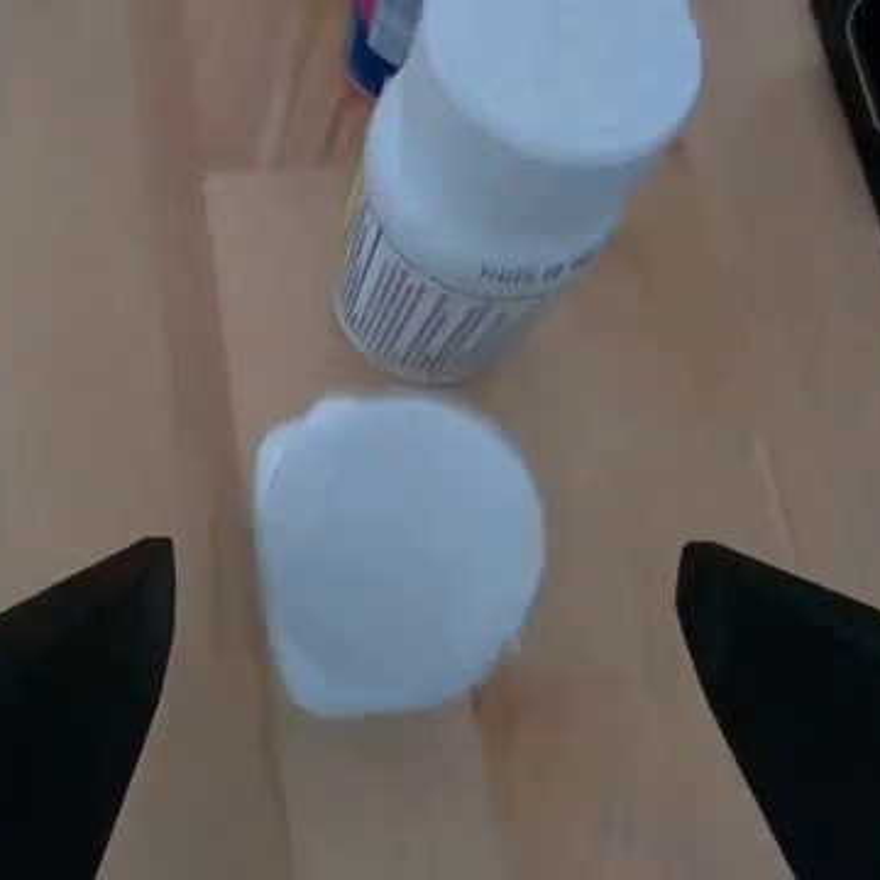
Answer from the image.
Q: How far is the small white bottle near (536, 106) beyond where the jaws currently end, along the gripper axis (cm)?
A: 3.0
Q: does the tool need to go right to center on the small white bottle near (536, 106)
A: yes
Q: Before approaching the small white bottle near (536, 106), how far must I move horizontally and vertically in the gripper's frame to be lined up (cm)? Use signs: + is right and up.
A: 1.4, 6.3
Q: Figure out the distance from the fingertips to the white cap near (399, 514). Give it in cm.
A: 1.1
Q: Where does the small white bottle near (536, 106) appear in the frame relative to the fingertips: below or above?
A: above
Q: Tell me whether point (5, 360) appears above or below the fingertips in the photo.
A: above
